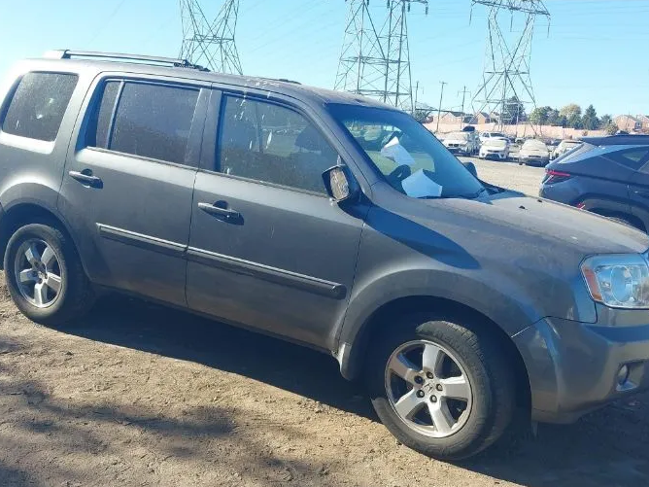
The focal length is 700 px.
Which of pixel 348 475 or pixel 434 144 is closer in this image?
pixel 348 475

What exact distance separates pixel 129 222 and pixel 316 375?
1.64 metres

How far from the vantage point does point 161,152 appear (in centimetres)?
464

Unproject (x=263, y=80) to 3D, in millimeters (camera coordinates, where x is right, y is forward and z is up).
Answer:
(-402, 4634, 1078)

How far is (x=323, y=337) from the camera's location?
407 centimetres

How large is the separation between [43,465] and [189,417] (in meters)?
0.87

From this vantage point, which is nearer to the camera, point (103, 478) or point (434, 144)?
point (103, 478)

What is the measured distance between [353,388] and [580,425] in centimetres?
145

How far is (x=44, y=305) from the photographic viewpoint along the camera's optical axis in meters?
5.15

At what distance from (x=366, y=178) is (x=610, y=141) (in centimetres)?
601

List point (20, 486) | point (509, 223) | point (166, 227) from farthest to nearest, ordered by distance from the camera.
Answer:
point (166, 227) → point (509, 223) → point (20, 486)

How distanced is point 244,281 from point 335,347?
70cm

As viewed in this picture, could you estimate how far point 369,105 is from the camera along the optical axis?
15.7 ft

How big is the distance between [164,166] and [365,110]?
1.38 m

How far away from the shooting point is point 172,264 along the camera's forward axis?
4.51 meters

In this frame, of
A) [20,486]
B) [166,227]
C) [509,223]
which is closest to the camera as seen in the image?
[20,486]

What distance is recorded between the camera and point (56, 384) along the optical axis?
4252 millimetres

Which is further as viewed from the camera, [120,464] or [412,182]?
[412,182]

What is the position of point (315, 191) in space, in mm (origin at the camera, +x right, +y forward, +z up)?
(-55, 4105, 302)

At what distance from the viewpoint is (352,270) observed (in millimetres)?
3913

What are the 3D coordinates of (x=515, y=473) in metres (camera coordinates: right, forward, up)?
(1.02, 3.72, -1.23)

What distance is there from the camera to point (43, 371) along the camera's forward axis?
4.41 m

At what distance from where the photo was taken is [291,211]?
409 centimetres
